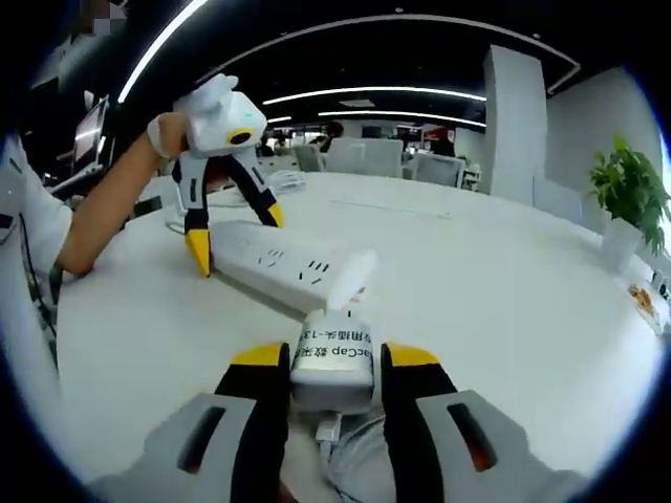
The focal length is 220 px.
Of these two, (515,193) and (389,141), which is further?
(515,193)

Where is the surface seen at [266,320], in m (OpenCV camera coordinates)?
(-0.051, 0.052, 0.154)

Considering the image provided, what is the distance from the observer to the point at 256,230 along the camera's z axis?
23.8cm

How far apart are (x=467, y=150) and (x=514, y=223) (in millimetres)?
4949

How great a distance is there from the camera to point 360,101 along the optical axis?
14.140ft

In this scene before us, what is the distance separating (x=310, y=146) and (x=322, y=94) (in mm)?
3319

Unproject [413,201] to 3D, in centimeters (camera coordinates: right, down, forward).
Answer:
(20.0, -12.4, 53.0)

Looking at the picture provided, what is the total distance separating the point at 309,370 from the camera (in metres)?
0.081

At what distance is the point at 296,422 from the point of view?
3.34 inches

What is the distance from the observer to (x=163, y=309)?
14.9 cm

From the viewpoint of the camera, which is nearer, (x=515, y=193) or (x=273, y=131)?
(x=515, y=193)

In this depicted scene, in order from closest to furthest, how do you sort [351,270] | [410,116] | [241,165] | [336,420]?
[336,420] < [351,270] < [241,165] < [410,116]

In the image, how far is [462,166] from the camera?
1555 millimetres

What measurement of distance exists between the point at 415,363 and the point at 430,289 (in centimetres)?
12.3

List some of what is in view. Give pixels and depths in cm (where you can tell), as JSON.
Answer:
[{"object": "white cable", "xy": [351, 461]}, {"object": "charger", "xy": [333, 356], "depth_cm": 8.9}, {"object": "forearm", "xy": [105, 220]}]

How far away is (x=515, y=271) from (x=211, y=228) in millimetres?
390

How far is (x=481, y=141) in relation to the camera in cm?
380.0

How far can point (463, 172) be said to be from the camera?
5.170 feet
